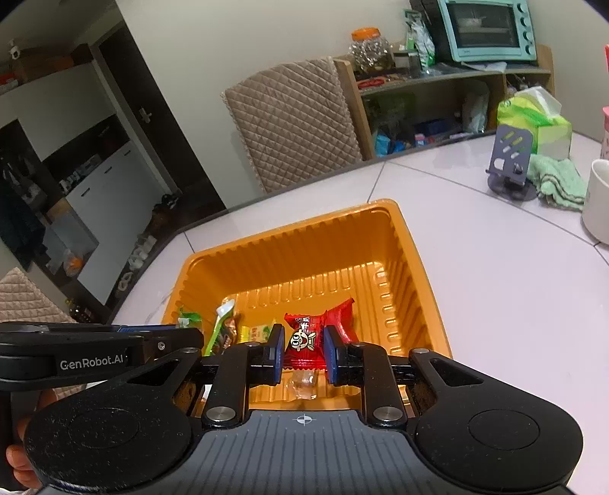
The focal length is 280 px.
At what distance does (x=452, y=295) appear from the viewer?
0.880ft

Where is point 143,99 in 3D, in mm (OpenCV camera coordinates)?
(-1692, -1728, 2270)

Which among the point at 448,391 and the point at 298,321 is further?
the point at 298,321

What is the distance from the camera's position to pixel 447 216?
34.9 cm

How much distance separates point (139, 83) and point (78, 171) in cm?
113.8

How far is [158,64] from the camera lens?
3.056 feet

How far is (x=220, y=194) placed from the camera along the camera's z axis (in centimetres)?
144.8

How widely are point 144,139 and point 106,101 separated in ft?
2.154

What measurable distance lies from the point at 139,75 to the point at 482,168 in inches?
124.56

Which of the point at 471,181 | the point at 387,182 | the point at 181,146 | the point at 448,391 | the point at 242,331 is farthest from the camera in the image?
the point at 181,146

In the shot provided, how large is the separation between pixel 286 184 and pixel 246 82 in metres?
0.450

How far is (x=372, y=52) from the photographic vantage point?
0.819 m

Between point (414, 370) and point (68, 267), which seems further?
point (68, 267)

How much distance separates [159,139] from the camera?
2.595 metres

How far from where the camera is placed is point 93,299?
1698 millimetres

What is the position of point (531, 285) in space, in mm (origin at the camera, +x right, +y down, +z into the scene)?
(243, 24, 233)

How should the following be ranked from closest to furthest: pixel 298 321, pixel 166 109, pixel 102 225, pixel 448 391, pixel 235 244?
pixel 448 391, pixel 298 321, pixel 235 244, pixel 102 225, pixel 166 109

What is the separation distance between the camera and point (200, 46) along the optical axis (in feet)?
2.969

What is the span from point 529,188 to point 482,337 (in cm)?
27.1

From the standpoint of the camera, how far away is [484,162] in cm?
40.4

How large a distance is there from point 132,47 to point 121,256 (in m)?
2.139

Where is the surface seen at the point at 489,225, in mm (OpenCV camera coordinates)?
(239, -49, 310)

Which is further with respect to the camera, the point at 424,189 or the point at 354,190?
the point at 354,190
